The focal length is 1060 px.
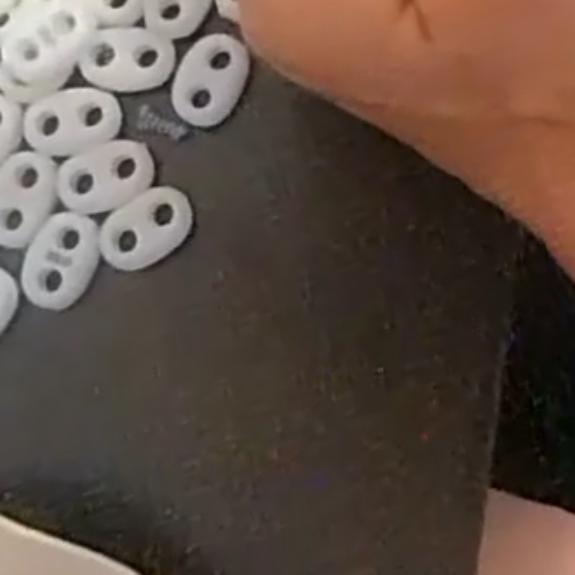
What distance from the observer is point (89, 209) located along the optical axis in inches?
9.94

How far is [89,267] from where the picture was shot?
0.25m

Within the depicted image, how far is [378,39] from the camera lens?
180mm

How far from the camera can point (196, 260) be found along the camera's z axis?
260 millimetres

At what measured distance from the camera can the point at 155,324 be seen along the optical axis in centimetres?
26.0

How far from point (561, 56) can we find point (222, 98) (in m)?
0.10

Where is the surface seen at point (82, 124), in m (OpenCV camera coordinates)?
(-0.048, -0.039, 0.253)

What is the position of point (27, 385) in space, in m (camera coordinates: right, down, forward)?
(-0.059, 0.022, 0.257)

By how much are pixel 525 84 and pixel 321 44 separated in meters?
0.04

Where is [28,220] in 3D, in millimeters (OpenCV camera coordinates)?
(-59, -16, 255)

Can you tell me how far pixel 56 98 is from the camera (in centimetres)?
25.4

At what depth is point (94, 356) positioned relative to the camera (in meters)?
0.26

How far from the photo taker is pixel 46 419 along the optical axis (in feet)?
0.84

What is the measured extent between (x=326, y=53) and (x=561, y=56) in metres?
0.04

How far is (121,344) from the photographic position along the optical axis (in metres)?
0.26
